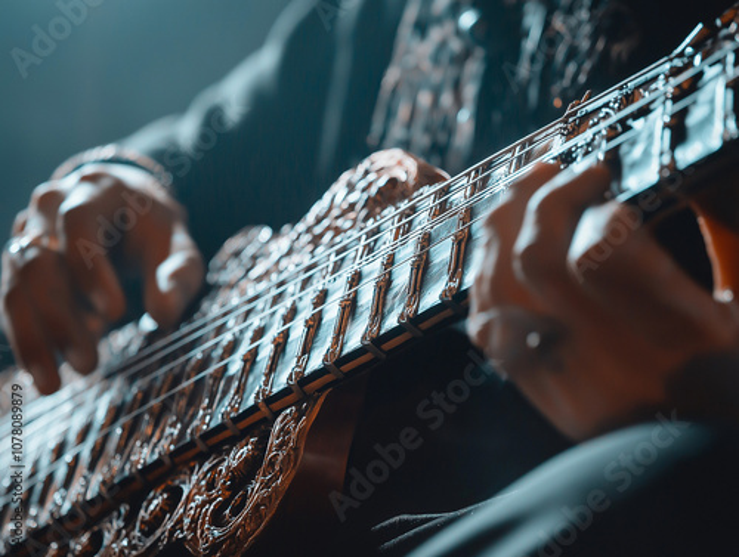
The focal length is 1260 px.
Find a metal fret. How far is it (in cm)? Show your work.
Position in the image: (385, 282)
Endpoints: (367, 347), (404, 210)
Span in the image = √((404 − 367)² + (347 − 210)²) = 142 px
Physical span ≈ 5.5 cm
Depth = focal length × physical span ÷ span in the image = 1260 × 5.5 ÷ 142 = 48.8 cm
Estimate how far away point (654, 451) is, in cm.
40.7
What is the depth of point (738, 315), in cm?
39.8
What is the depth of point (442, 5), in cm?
69.8
